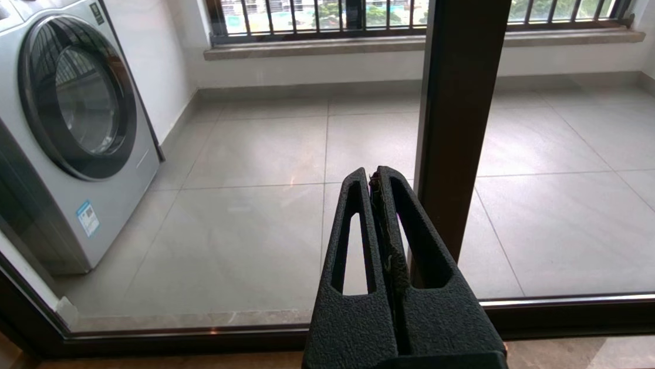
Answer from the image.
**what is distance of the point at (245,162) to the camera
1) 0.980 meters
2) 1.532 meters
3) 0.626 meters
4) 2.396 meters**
2

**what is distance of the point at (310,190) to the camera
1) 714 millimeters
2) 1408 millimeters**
2

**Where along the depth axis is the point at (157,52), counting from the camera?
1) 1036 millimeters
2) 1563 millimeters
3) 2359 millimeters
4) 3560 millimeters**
2

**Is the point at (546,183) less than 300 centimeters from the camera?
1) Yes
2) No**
1

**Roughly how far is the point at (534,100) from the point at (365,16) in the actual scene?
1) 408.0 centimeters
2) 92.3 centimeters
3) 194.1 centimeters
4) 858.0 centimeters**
2

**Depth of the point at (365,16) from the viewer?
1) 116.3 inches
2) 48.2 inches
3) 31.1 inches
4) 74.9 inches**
4

